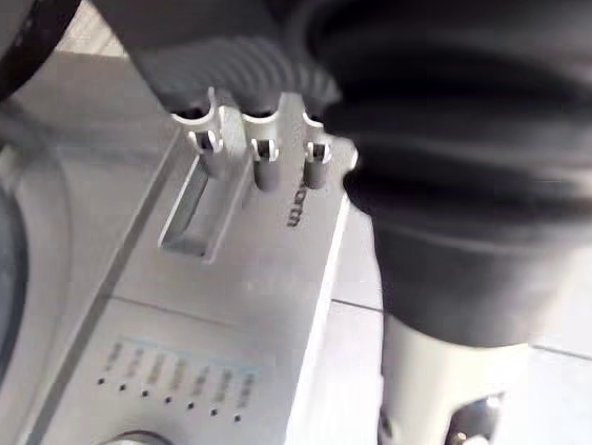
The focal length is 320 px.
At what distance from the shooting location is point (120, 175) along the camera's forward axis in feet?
0.805

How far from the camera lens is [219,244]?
205 millimetres

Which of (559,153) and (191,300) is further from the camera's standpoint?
(191,300)

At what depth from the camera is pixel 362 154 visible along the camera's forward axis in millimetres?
64

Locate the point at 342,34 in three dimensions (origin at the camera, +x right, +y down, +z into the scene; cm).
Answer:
(0.7, -2.9, 5.0)

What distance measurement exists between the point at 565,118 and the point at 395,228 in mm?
29

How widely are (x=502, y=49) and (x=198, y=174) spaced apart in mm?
216

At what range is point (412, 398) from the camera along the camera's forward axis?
0.279ft

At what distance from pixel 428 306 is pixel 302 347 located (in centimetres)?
12.2

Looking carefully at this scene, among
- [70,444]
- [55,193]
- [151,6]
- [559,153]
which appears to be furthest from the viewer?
[55,193]

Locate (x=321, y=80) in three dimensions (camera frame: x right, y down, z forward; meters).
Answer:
(0.005, -0.028, 0.065)

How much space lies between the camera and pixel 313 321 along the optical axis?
183 millimetres

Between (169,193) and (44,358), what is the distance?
5.02 inches

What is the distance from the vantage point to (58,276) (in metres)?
0.216

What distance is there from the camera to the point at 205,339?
17.9cm

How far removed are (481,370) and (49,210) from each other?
286 mm

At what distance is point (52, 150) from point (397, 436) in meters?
0.311

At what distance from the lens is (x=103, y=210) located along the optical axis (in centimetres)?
23.4

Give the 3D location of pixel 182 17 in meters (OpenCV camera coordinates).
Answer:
(-0.023, -0.041, 0.067)

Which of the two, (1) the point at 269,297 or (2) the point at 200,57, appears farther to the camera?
(1) the point at 269,297

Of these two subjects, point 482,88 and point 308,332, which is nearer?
point 482,88

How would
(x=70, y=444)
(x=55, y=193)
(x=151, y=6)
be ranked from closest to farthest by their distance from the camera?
(x=151, y=6) < (x=70, y=444) < (x=55, y=193)

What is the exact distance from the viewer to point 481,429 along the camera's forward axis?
0.084 meters
